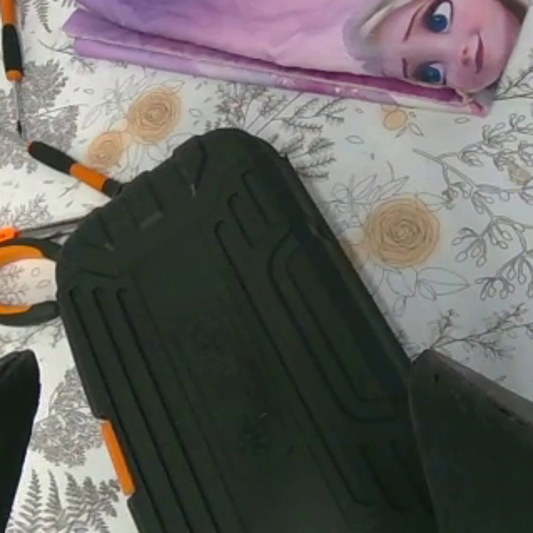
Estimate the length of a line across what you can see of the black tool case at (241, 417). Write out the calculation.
Real span ≈ 13.5 cm
Edges: (126, 461), (403, 356)
Span in the image = √((403 - 126)² + (461 - 356)²) = 296 px
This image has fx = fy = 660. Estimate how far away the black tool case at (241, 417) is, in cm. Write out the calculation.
Depth = focal length × real span / span in the image = 660 × 13.5 / 296 = 30.1 cm
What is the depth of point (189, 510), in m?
0.288
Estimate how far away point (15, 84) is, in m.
0.476
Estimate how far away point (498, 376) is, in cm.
31.2
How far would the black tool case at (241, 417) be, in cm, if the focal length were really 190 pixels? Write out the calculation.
Depth = focal length × real span / span in the image = 190 × 13.5 / 296 = 8.7 cm
